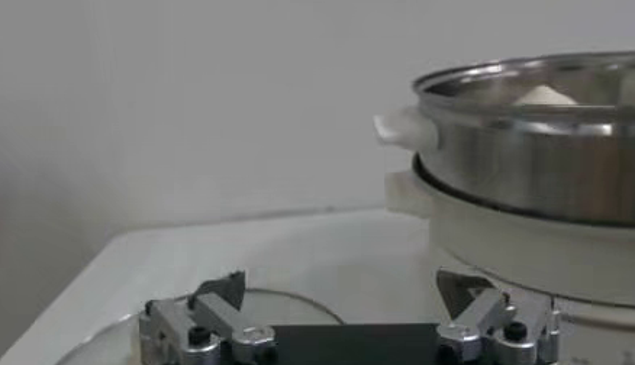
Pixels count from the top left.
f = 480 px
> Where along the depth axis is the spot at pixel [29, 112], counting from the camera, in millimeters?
Depth: 688 millimeters.
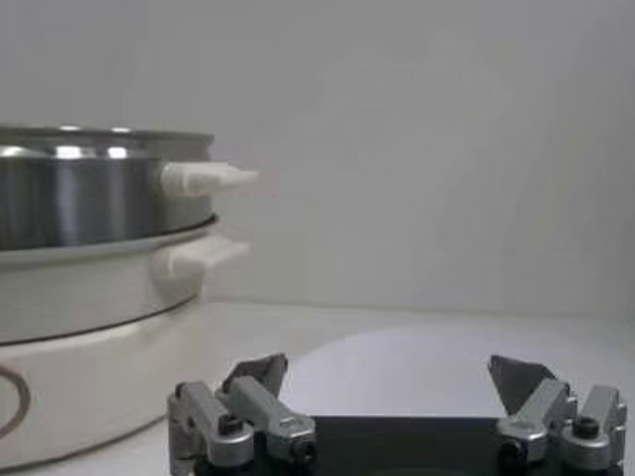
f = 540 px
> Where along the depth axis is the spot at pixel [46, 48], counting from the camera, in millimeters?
Depth: 751 millimeters.
